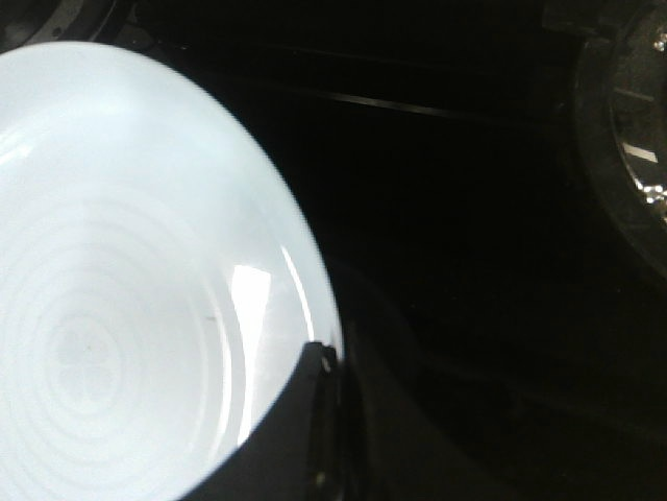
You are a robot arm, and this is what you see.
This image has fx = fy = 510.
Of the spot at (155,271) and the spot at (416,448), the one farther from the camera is the spot at (155,271).
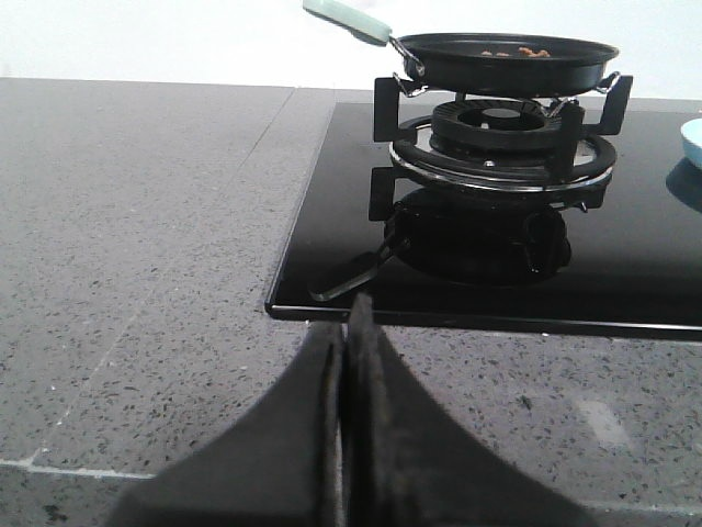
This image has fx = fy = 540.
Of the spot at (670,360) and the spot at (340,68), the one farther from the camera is the spot at (340,68).
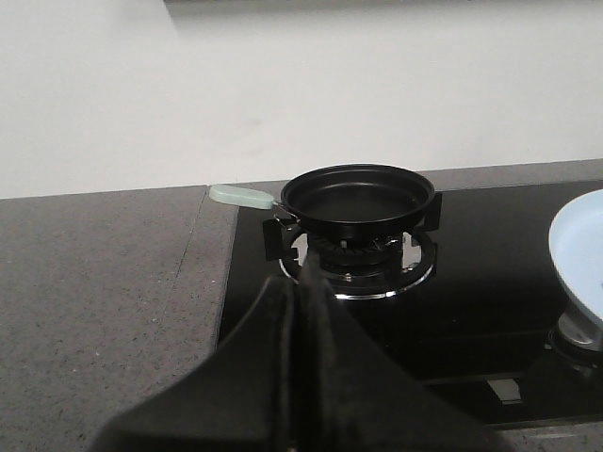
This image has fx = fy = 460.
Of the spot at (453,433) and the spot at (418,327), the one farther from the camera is the spot at (418,327).
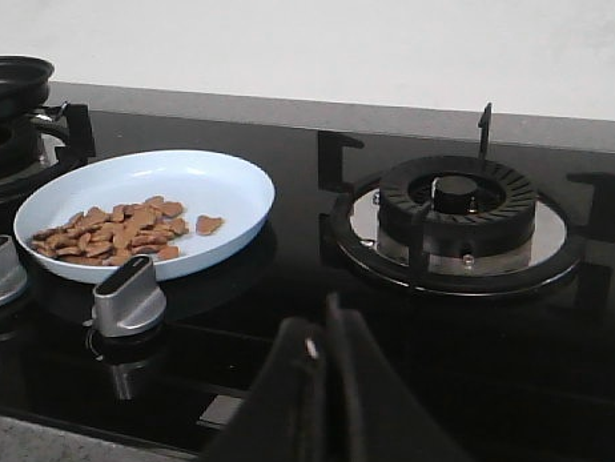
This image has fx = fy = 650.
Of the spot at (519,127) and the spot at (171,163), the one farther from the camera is the spot at (519,127).
